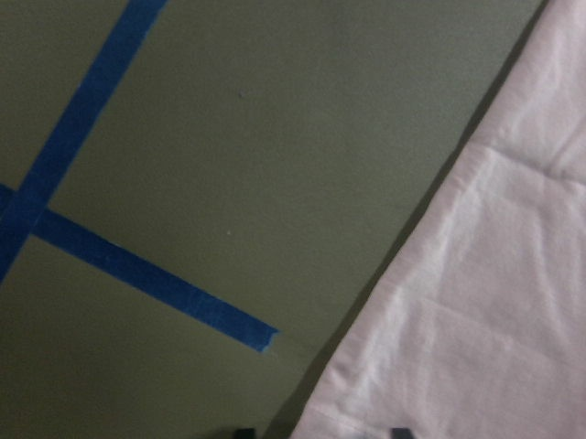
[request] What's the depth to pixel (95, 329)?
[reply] 15.3 cm
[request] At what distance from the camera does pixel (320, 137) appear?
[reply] 16.1 cm
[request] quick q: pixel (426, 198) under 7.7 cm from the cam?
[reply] no
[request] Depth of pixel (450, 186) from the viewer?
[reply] 16.5 cm
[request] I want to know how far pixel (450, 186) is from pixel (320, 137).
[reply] 5.4 cm
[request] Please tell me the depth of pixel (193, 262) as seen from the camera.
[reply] 15.6 cm
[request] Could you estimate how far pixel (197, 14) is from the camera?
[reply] 15.4 cm
